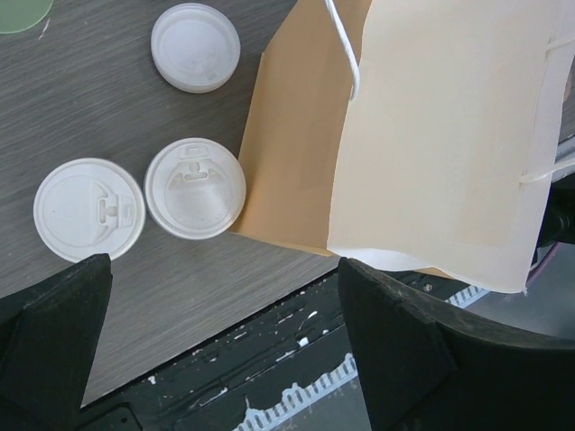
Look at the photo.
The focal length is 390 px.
> What's the forward offset of the bag at [428, 211] from the fingertips along the tool axis?
a) 4.4 inches b) 1.1 inches c) 8.6 inches d) 2.2 inches
d)
> How far sideways must you move the gripper to be aligned with the white lid at [88, 202]?
a) 4.5 inches to the right b) 4.5 inches to the left
b)
> To get my fingers lined up with the bag at [428, 211], which way and how far do I move sideways?
a) 4.3 inches to the right b) 4.3 inches to the left
a)
> Question for the scene: gripper goes 2.4 inches ahead in its facing direction — is the white lid at [88, 202] still beyond it?
a) Yes b) No
a)
